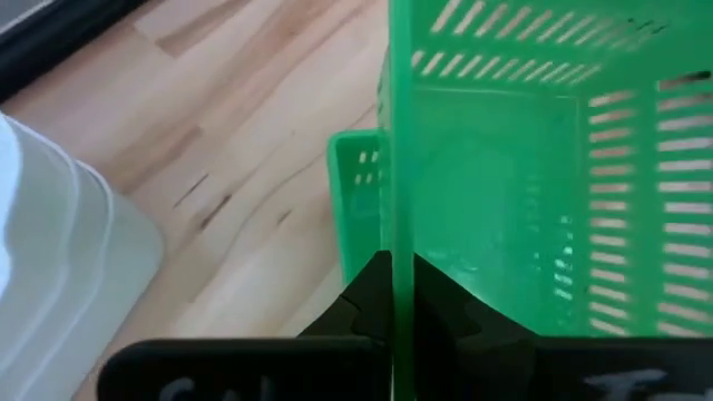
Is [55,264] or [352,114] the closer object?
[55,264]

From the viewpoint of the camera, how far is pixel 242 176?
239mm

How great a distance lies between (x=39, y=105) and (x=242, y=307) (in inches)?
7.42

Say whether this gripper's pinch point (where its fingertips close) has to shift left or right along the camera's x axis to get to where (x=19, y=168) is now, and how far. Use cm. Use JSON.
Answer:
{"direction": "left", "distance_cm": 11.1}

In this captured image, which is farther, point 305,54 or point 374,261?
point 305,54

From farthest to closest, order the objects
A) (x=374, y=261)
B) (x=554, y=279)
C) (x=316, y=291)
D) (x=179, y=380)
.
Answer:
1. (x=316, y=291)
2. (x=554, y=279)
3. (x=374, y=261)
4. (x=179, y=380)

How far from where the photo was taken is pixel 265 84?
0.260 metres

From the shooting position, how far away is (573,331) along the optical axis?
189 millimetres

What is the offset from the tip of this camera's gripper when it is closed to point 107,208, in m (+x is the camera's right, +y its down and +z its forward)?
(-0.111, -0.017, 0.033)

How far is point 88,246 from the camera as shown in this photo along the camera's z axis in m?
0.137

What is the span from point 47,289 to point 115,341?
0.095 metres

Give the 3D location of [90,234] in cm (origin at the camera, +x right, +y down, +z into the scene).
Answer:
(-10.2, 1.1, 13.6)

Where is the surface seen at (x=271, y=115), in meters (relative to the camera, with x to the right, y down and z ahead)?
(-0.062, -0.063, 0.254)

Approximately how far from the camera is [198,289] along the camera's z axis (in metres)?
0.216

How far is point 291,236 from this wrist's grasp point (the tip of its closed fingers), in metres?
0.134

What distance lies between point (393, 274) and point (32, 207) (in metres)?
0.112

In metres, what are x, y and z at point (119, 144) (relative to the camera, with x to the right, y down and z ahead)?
(-0.156, -0.039, 0.233)

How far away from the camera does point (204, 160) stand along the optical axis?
0.781 ft

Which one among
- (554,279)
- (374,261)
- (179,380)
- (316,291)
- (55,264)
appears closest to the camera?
(179,380)

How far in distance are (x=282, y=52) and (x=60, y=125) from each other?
0.154 metres

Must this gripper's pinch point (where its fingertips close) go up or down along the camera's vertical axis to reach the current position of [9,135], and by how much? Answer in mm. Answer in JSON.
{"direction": "up", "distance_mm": 40}

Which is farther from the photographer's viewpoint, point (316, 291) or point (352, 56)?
point (352, 56)

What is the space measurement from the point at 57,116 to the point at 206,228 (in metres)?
0.124

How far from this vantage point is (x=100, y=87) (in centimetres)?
24.2

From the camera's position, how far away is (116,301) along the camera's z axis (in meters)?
0.182

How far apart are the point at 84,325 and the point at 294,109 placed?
17.4 centimetres

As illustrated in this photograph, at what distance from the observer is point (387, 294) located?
7.6 centimetres
